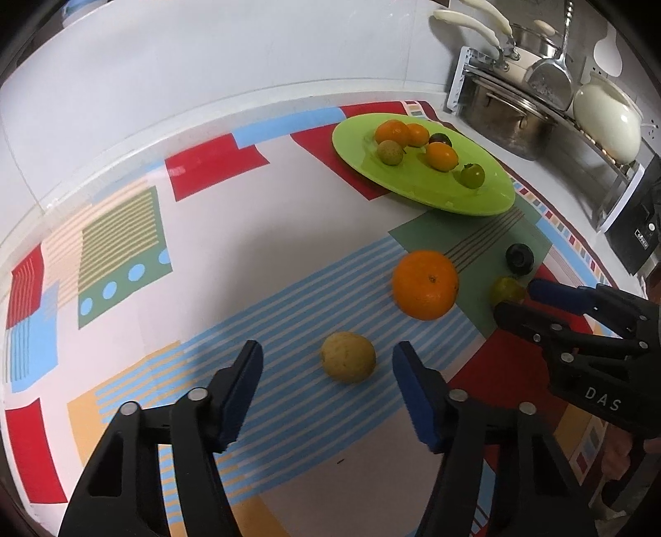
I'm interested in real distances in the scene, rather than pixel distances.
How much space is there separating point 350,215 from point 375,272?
0.057 meters

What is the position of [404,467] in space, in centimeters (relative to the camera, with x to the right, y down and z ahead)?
(4.0, 9.8, 10.2)

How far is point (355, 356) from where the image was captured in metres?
0.115

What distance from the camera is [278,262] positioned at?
0.170 m

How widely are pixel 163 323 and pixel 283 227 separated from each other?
0.112 metres

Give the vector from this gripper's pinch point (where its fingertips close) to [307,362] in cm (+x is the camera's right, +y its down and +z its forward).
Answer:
(-1.1, 1.0, 0.3)

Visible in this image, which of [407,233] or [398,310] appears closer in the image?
[398,310]

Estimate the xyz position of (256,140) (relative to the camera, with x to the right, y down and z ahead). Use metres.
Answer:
(-0.083, -0.164, 0.257)

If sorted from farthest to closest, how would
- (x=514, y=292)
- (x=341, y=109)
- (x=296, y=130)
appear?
(x=341, y=109), (x=296, y=130), (x=514, y=292)

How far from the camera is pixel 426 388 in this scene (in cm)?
7.9

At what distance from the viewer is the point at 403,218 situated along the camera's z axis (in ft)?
0.659

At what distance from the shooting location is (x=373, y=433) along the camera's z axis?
0.113 meters

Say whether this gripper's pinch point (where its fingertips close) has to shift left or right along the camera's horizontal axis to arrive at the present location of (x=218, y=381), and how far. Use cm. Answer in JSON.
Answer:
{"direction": "left", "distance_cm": 4.0}

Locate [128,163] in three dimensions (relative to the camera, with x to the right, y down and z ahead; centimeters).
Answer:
(-22.4, -13.2, 19.7)

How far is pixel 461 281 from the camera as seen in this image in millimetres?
169

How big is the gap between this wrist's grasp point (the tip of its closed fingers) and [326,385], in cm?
2.2

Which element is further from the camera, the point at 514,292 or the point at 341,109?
the point at 341,109

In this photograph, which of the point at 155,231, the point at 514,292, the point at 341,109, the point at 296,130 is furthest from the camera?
the point at 341,109

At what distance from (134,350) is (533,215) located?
41.5 cm

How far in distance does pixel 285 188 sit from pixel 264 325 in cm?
12.9

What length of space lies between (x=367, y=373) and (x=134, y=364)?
5.67 inches

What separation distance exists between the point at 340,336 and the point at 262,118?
0.279m

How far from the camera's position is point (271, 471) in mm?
99

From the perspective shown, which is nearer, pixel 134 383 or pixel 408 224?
pixel 134 383

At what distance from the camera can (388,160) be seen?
23.0 cm

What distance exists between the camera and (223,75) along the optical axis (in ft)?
0.659

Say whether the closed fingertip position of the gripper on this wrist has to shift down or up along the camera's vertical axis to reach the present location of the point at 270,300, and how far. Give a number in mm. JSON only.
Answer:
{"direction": "up", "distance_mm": 22}
